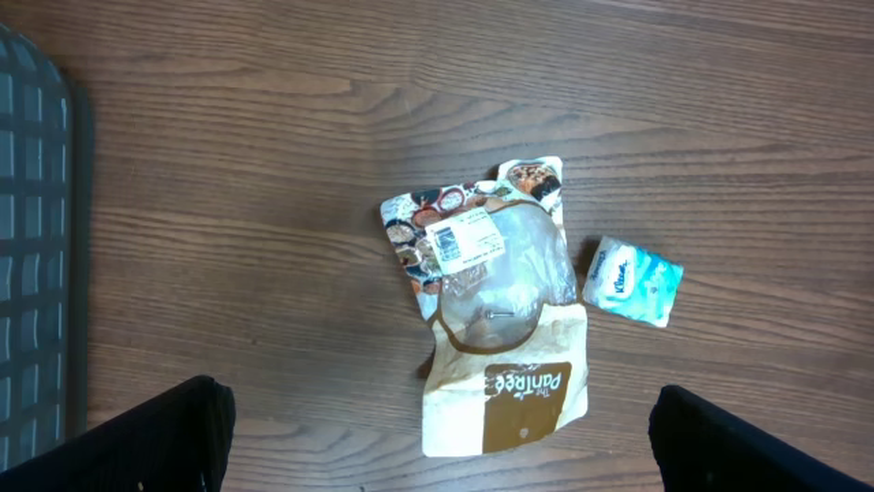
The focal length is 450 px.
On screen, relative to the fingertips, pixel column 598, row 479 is lower.
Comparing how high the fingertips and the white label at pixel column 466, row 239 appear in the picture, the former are lower.
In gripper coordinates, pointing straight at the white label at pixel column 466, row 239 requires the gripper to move down.
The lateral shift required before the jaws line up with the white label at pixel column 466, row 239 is 0.019 metres right.
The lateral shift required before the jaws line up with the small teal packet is 0.146 metres right.
